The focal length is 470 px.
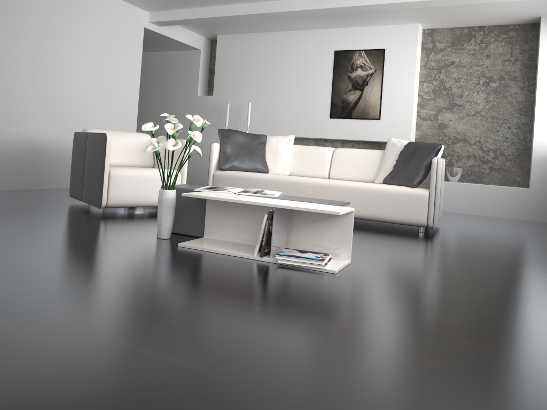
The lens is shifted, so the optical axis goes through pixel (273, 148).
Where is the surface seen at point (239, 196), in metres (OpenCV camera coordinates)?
(-0.20, 0.29, 2.83)

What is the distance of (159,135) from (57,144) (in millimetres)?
2811

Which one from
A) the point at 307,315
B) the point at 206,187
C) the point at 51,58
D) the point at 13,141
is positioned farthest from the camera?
the point at 51,58

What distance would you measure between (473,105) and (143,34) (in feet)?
16.0

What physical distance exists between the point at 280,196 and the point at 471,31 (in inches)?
182

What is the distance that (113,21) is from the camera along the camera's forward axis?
20.3ft

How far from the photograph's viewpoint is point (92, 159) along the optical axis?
3.96 m

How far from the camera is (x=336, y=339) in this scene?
1521 mm

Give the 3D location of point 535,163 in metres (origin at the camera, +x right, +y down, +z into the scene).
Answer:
(3.18, 0.18, 5.71)

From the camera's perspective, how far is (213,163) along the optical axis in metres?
4.84

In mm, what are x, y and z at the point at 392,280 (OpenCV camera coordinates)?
(594, 657, 2349)

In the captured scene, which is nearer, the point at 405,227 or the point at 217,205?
the point at 217,205

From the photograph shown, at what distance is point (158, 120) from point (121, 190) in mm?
4601

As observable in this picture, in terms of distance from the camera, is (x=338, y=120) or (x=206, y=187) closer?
(x=206, y=187)

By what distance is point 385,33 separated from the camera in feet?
21.6

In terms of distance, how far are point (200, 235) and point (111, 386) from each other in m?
1.97

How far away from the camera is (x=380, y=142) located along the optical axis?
269 inches

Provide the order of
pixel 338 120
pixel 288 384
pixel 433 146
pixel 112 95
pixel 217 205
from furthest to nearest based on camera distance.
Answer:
pixel 338 120 > pixel 112 95 > pixel 433 146 > pixel 217 205 > pixel 288 384

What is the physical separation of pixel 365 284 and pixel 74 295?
1272mm

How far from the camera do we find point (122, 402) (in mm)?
1063

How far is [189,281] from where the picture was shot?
6.78 feet

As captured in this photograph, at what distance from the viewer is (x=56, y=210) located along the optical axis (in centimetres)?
386

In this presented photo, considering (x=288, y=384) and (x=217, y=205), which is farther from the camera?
(x=217, y=205)
